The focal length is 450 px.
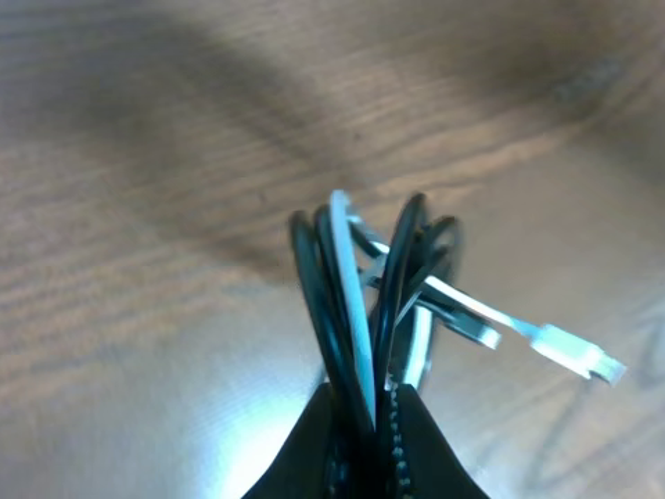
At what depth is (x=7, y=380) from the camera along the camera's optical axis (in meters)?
0.262

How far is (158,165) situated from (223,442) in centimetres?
17.8

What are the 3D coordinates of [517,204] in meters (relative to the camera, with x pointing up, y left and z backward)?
(0.036, -0.149, -0.350)

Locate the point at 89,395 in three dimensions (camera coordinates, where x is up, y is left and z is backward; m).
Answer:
(-0.085, 0.140, -0.271)

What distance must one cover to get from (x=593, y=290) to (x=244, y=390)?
290 mm

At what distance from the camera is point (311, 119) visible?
31.5 cm

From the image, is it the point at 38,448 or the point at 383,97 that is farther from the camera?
the point at 383,97

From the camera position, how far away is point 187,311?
287mm

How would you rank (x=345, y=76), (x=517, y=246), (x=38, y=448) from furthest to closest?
(x=517, y=246)
(x=345, y=76)
(x=38, y=448)

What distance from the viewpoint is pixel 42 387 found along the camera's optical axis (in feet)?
0.871

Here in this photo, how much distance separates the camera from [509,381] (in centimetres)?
33.6

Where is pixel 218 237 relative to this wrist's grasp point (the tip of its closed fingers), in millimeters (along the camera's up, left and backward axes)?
(41, 79, -200)

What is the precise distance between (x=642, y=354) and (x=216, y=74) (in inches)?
16.09

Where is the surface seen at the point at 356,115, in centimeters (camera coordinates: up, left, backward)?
(9.6, -1.8, -32.4)

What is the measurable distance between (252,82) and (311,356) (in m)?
0.188

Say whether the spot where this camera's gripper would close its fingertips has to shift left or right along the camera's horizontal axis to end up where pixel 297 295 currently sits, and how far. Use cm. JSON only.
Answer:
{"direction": "left", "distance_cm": 3.0}

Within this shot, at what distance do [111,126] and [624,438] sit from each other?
0.454 metres

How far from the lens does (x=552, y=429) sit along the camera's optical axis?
1.122ft

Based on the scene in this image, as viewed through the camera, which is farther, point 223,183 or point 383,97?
point 383,97

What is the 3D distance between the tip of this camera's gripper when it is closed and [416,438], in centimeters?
2.7

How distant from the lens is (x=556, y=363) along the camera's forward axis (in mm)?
348

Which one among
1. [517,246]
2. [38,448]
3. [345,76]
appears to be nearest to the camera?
[38,448]

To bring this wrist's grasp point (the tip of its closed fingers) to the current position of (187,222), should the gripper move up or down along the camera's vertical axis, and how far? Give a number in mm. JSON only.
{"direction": "up", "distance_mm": 51}

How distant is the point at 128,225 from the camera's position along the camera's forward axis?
0.283 metres

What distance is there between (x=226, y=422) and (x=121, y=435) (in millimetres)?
59

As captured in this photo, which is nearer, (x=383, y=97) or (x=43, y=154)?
(x=43, y=154)

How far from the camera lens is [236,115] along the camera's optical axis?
0.997 ft
